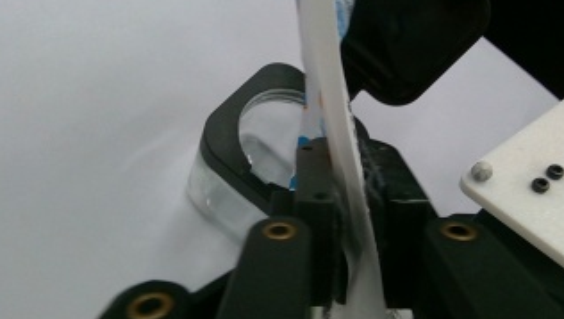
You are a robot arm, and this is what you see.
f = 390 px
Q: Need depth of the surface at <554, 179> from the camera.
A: That's 111 millimetres.
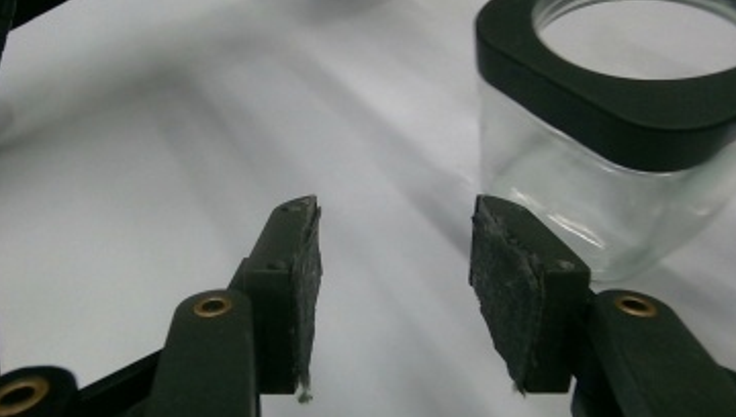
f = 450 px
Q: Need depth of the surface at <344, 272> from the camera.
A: That's 185 millimetres.
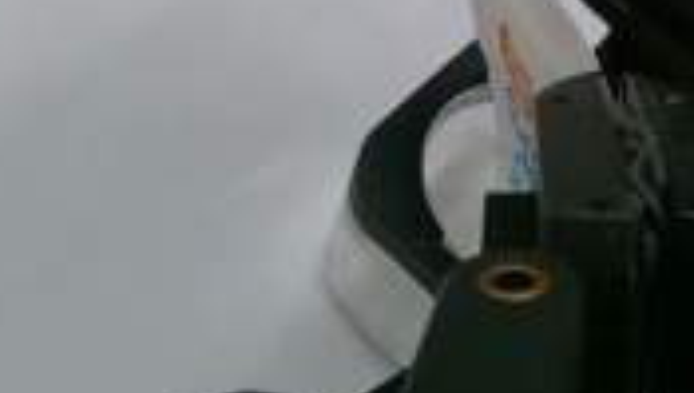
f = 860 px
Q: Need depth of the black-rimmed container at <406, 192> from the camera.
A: That's 209 millimetres.
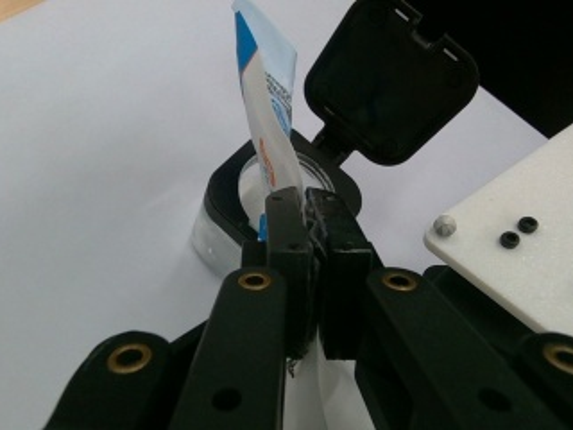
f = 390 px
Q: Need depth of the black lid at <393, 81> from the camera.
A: That's 201 millimetres.
